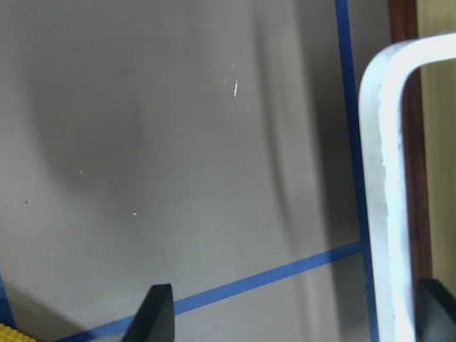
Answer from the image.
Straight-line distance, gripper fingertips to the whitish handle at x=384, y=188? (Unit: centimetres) 6.2 cm
